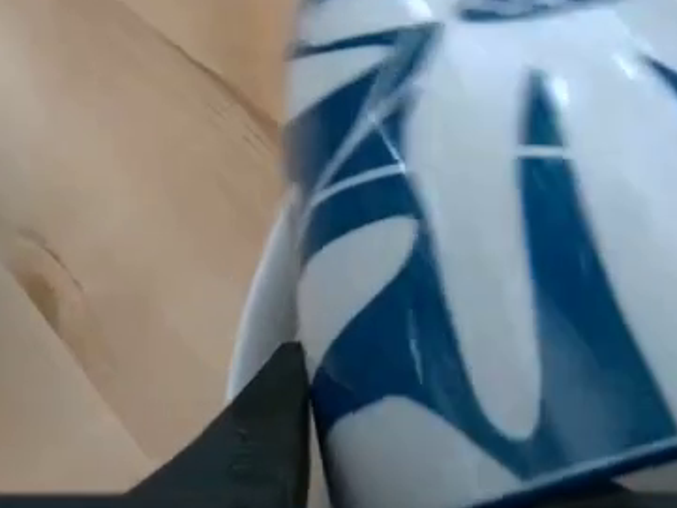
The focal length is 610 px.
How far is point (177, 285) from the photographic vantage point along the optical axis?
170mm

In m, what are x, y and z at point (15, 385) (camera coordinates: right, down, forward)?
(-0.098, 0.040, 0.177)

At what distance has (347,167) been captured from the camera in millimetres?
85

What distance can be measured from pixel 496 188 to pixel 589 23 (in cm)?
2.5

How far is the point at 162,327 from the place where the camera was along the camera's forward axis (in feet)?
0.55

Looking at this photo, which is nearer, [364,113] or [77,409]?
[364,113]

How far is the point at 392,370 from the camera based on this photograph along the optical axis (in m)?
0.07

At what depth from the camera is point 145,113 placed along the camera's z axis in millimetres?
195

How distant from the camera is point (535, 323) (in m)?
0.06

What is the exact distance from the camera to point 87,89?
20.7 cm

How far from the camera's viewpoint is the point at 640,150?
68 millimetres

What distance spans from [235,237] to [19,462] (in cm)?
9.1

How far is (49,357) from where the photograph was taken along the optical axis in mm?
176

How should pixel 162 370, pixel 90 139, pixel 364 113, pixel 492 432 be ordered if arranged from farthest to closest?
pixel 90 139 > pixel 162 370 > pixel 364 113 > pixel 492 432

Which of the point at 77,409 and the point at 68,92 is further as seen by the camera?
the point at 68,92

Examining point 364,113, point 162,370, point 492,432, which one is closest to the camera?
point 492,432

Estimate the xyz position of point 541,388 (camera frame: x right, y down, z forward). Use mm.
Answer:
(20, 13, 61)

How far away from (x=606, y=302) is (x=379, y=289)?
2.5 centimetres

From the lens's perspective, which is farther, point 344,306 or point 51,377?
point 51,377

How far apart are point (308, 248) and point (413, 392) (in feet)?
0.10

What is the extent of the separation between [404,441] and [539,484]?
0.01m

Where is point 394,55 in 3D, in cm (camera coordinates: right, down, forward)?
(0.8, -2.8, 8.6)

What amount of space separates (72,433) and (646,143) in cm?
15.8
